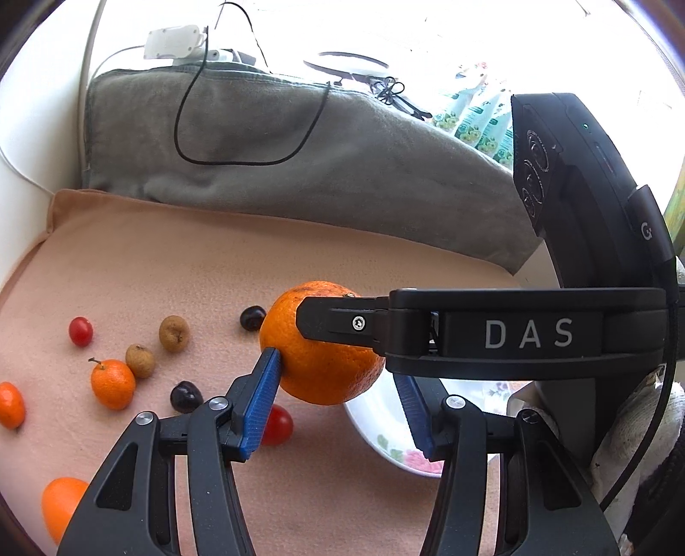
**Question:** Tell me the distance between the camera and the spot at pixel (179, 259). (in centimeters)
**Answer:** 24.8 cm.

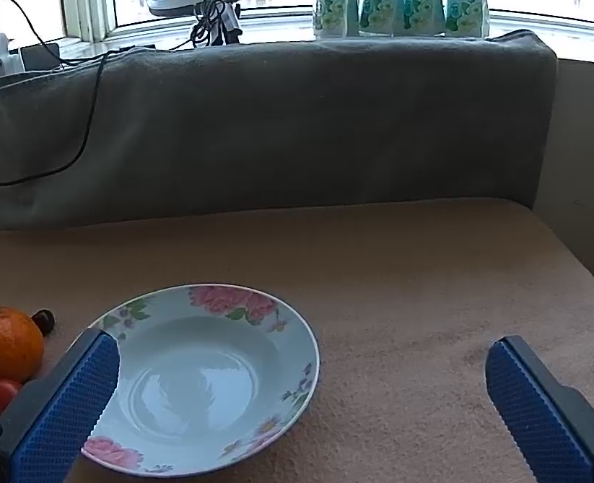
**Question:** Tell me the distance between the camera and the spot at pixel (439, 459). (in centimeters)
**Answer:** 23.9 cm.

